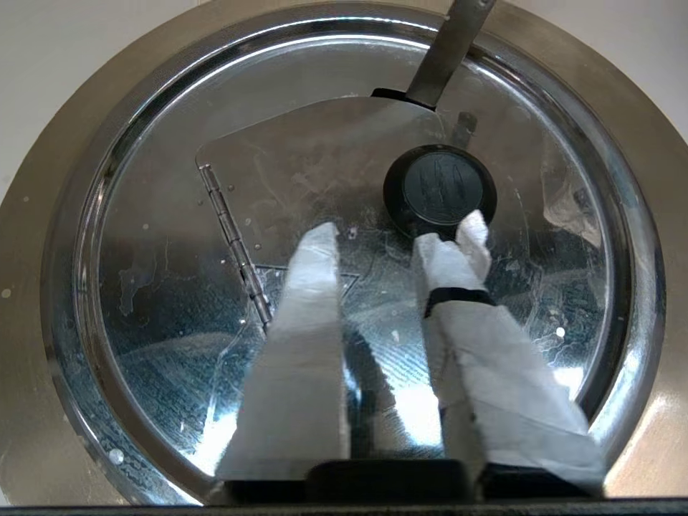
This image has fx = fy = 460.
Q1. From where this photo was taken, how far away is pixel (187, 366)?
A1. 174mm.

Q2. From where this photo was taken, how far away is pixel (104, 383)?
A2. 168mm.

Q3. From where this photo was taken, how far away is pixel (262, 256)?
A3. 188mm.

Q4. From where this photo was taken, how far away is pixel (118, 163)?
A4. 200mm.

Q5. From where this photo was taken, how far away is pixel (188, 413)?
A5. 168mm.

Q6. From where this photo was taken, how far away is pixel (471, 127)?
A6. 210mm.

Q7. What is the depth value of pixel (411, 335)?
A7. 175mm.

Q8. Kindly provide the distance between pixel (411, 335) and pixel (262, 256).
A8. 67mm.

